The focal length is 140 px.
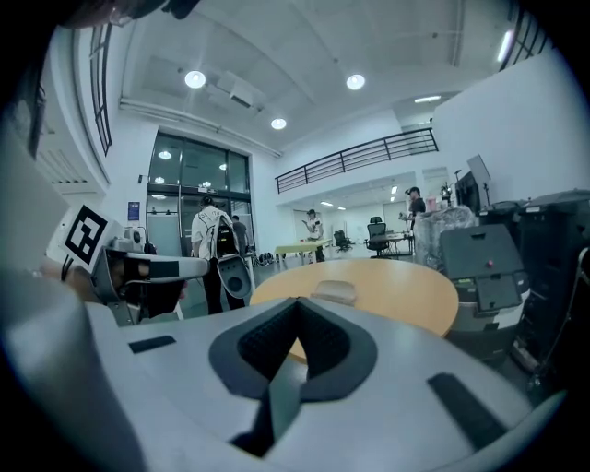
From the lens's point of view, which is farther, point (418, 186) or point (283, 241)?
point (283, 241)

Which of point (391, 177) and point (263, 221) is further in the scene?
point (263, 221)

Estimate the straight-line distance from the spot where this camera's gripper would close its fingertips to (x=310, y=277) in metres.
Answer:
0.76

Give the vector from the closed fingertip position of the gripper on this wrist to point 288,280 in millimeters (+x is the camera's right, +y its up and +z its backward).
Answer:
(-46, -247, -712)

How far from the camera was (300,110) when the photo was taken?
12.971 ft

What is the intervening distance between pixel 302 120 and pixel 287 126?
0.68 m

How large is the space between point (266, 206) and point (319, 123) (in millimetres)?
3857

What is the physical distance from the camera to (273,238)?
18.865 feet

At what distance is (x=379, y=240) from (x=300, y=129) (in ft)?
16.79

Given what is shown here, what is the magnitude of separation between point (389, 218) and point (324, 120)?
506.1cm

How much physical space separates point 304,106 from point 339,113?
1.26m

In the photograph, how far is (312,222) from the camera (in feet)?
12.08

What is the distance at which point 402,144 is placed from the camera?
3.01 metres

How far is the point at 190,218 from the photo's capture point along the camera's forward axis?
3669mm

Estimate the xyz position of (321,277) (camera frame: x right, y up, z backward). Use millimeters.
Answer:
(146, -277, -800)

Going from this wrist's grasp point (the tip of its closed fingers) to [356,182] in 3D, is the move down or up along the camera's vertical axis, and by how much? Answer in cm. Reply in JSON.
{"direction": "up", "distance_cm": 154.0}

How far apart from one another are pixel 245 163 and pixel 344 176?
402.4cm

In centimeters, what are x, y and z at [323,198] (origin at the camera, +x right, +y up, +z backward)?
(109.8, 137.0, -566.6)

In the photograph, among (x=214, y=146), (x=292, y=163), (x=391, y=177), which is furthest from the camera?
(x=292, y=163)

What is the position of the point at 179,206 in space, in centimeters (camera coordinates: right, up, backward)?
(-348.9, 72.9, -339.4)

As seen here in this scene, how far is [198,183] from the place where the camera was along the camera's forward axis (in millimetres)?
3927

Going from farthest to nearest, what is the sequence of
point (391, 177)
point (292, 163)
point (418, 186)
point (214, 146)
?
point (292, 163), point (214, 146), point (391, 177), point (418, 186)

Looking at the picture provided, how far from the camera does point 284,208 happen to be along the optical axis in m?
6.33

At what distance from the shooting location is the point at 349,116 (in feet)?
12.39

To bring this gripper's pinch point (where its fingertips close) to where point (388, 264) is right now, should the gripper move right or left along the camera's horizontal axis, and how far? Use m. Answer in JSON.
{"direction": "right", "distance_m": 0.638}

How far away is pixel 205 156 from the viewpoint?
4.06m

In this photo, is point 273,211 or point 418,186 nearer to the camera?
point 418,186
